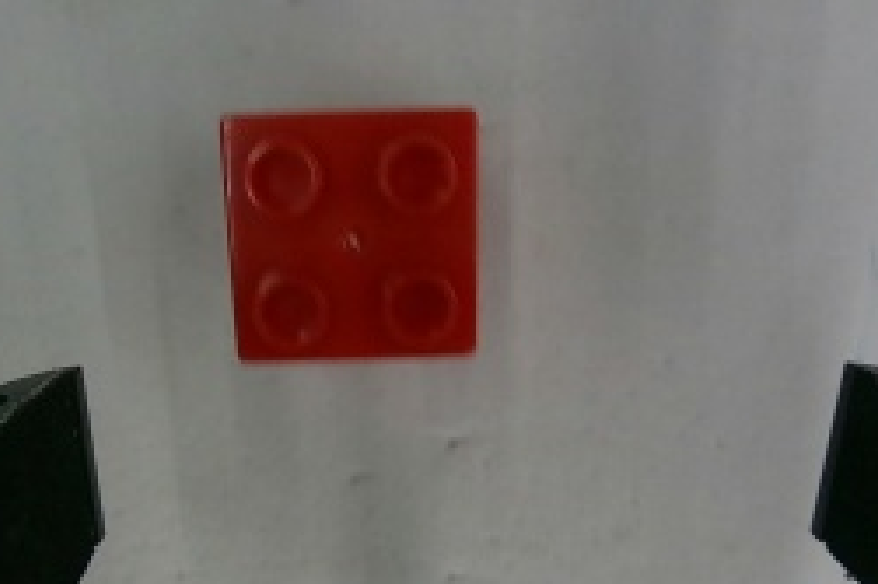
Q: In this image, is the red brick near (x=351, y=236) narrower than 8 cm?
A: yes
